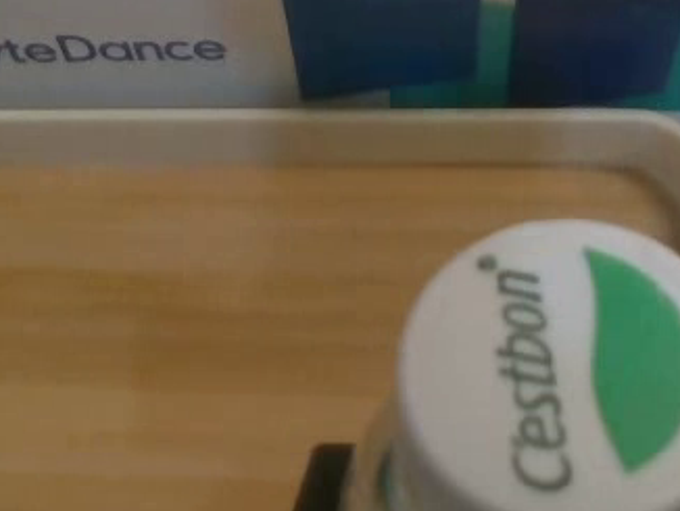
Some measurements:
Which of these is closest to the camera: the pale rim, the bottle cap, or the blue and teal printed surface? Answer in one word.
Cap
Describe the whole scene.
A round object with printing on its top is in the lower right, in front of a flat wood-grain surface with a pale raised rim. Beyond the rim is a printed white, blue and teal surface with partly cut-off lettering. The picture is a bit blurry, and a small dark object pokes in at the bottom edge.
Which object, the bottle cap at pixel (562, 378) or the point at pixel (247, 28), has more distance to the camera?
The point at pixel (247, 28)
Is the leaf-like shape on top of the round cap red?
No, the leaf-like shape on the cap is green.
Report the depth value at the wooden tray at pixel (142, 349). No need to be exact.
33 cm
